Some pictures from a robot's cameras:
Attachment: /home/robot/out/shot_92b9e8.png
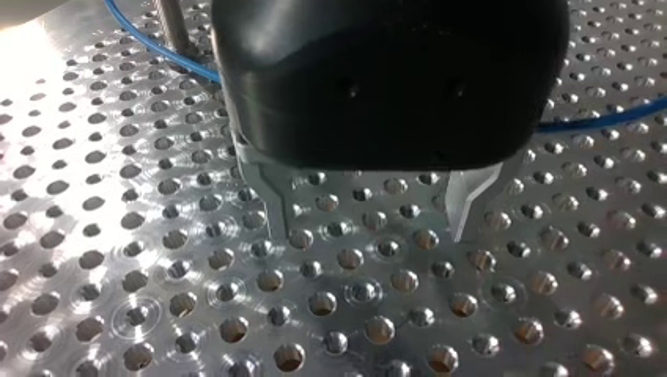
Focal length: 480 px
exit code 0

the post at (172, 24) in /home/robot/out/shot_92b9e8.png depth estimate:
9.5 inches
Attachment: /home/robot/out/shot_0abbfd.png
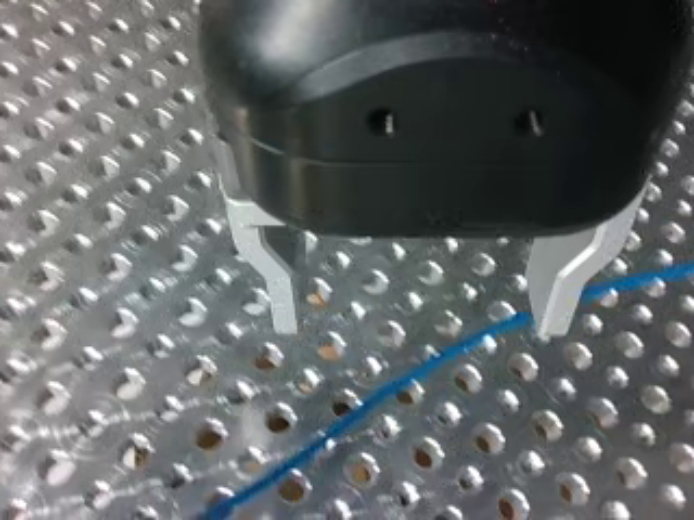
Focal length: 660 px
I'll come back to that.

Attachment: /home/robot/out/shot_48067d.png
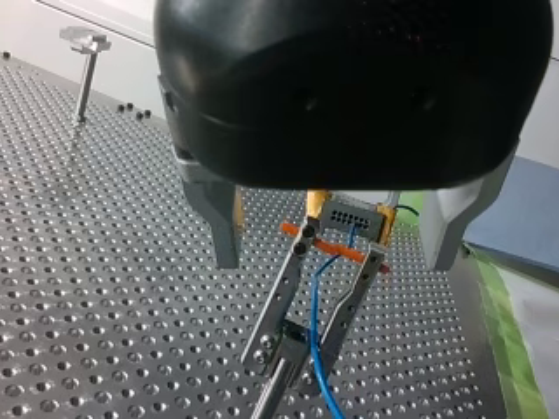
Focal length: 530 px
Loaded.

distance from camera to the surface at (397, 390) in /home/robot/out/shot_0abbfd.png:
7.9 inches
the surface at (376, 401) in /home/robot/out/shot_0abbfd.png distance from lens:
7.8 inches
